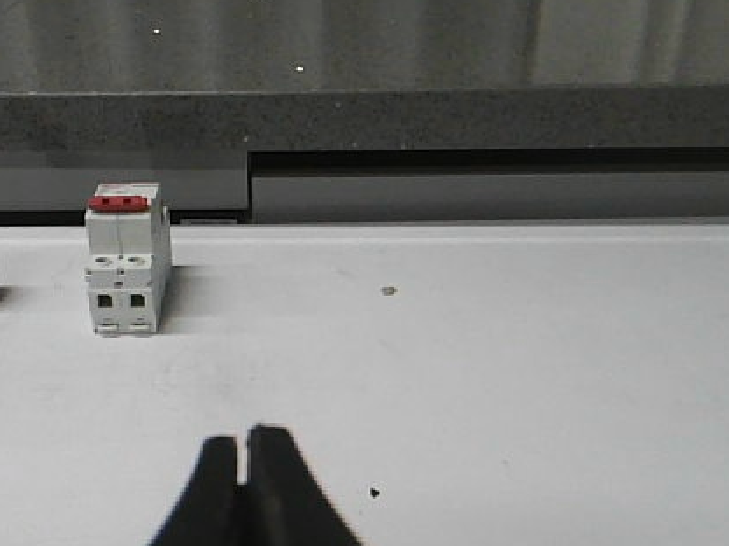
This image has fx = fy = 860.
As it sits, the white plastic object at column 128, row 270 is 7.4 centimetres tall.
